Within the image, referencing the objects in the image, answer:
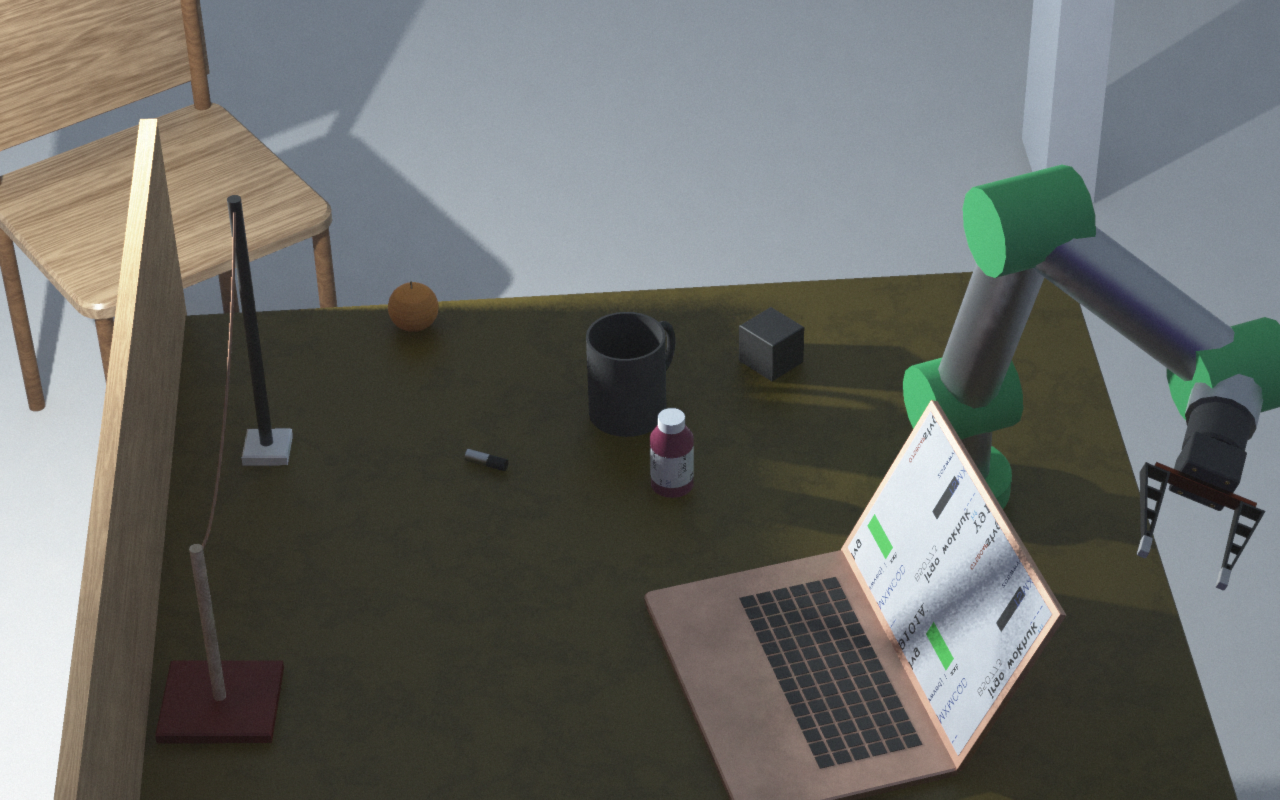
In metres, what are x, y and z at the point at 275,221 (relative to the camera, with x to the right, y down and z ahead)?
(-0.571, -0.280, 4.330)

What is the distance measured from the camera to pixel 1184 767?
2.809 metres

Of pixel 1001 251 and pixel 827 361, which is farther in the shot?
pixel 827 361

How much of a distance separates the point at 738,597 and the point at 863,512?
169 millimetres

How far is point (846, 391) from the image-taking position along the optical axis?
3287mm

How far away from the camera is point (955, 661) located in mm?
2832

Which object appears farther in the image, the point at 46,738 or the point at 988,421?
the point at 46,738

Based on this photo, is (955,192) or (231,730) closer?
(231,730)

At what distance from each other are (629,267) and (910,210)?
54.5 cm

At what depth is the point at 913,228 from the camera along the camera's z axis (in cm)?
507.0

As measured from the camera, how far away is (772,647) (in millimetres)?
2936

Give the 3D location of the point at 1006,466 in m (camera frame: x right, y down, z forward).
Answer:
(0.414, 0.075, 3.123)

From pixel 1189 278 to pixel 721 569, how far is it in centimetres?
212.6

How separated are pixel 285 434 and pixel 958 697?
88.1 cm

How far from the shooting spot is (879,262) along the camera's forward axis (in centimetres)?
499.1

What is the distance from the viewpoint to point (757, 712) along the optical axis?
2.863m

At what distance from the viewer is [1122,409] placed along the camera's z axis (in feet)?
15.279
